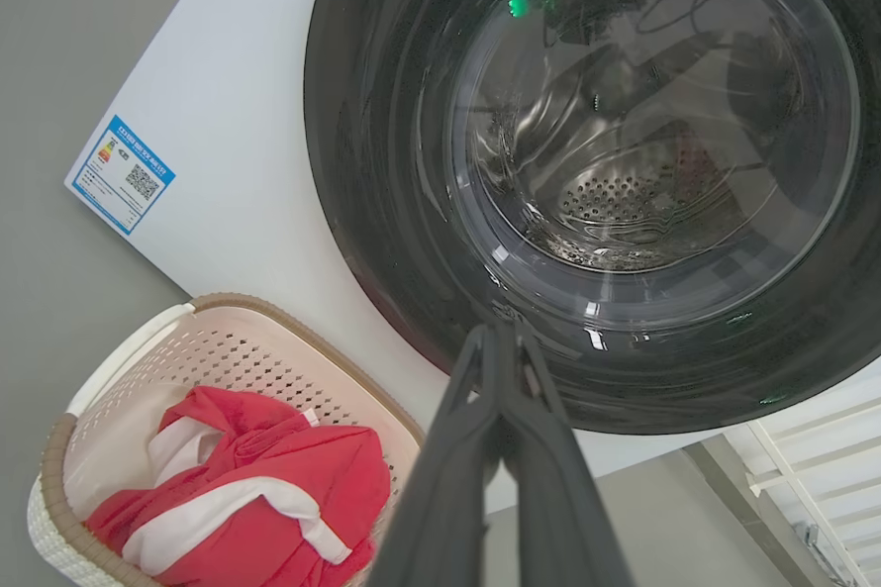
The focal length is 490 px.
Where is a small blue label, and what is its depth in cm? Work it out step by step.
Location: (125, 176)
Endpoints: (91, 151), (154, 202)
Size in pixels = sqrt((154 - 91)^2 + (202 - 151)^2) = 81 px
Real size ≈ 6.8 cm
Depth = focal length * real size / size in pixels = 490 * 6.8 / 81 = 41.1 cm
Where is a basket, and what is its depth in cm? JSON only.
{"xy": [226, 342], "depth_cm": 41.7}
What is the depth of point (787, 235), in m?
0.357
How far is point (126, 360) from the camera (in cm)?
30.3
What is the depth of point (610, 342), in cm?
41.2
